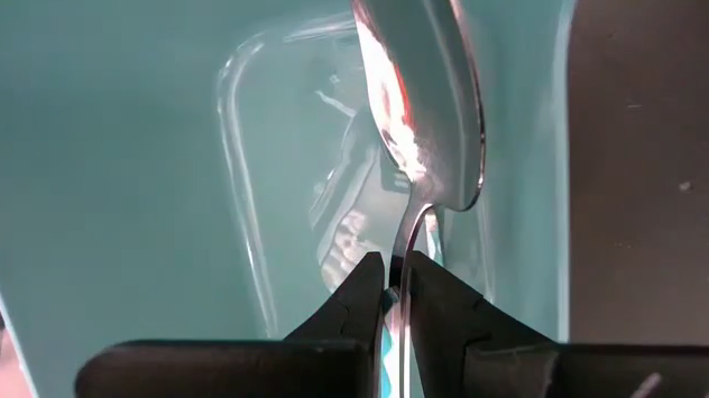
point <314, 238> vs point <613, 93> nearer camera: point <613, 93>
the teal bin located at <129, 166> distance from lens (millimeters): 164
point <100, 139>–the teal bin located at <129, 166> distance (millimeters): 16
estimated depth of point <57, 74> (millimeters): 136
point <190, 316> z distance from camera (millimeters): 183
farthest of point <100, 139> and point <398, 187>: point <398, 187>
depth to point <150, 318> (millimeters): 165
